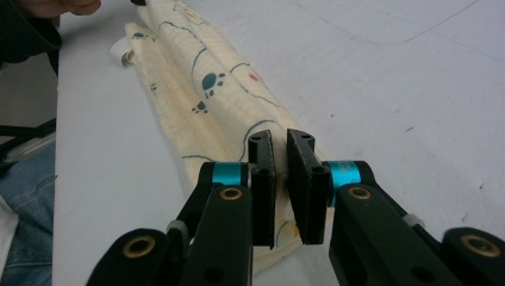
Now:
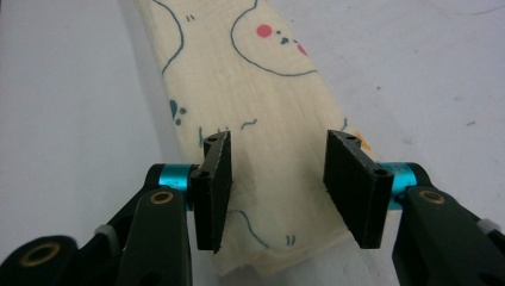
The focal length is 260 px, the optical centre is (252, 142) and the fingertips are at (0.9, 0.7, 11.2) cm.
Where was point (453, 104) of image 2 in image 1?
[393, 116]
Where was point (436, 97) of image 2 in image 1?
[379, 113]
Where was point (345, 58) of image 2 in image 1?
[304, 98]
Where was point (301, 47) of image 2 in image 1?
[272, 93]
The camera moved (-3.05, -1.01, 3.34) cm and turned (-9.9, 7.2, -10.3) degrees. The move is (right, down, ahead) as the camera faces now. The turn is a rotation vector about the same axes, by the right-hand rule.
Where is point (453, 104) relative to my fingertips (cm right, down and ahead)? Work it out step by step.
Match in image 1: (393, 116)
Lens distortion: small
Without the rotation = (393, 116) rotated by (9.9, -7.2, 10.3) degrees = (362, 95)
Shift in x = 362 - 453 = -91 px
Pixels from centre = 362 - 252 = 110 px
Depth = (focal length · move right - pixels from centre · move ahead) / shift = (260 · (-3.05) - 110 · 3.34) / (-91) = (-793 - 367.4) / (-91) = -1160.4 / (-91) = 12.8 cm
Right of the camera = (x - centre x) · depth / focal length = (453 - 252) · 12.8 / 260 = 9.9 cm
Down from the camera = (y - centre y) · depth / focal length = (104 - 142) · 12.8 / 260 = -1.9 cm
From the fingertips = (right, down, depth) - fingertips = (9.9, -1.9, 12.8) - (0.9, 0.7, 11.2) = (9.0, -2.6, 1.6) cm
Would closing now pinch that exact spot? no
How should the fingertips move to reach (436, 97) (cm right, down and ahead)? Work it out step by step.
Match in image 1: (379, 113)
Lens distortion: small
Without the rotation = (379, 113) rotated by (9.9, -7.2, 10.3) degrees = (350, 89)
Shift in x = 350 - 436 = -86 px
Pixels from centre = 350 - 252 = 98 px
Depth = (focal length · move right - pixels from centre · move ahead) / shift = (260 · (-3.05) - 98 · 3.34) / (-86) = (-793 - 327.32) / (-86) = -1120.32 / (-86) = 13.0 cm
Right of the camera = (x - centre x) · depth / focal length = (436 - 252) · 13.0 / 260 = 9.2 cm
Down from the camera = (y - centre y) · depth / focal length = (97 - 142) · 13.0 / 260 = -2.2 cm
From the fingertips = (right, down, depth) - fingertips = (9.2, -2.2, 13.0) - (0.9, 0.7, 11.2) = (8.3, -2.9, 1.8) cm
Would closing now pinch that exact spot? no
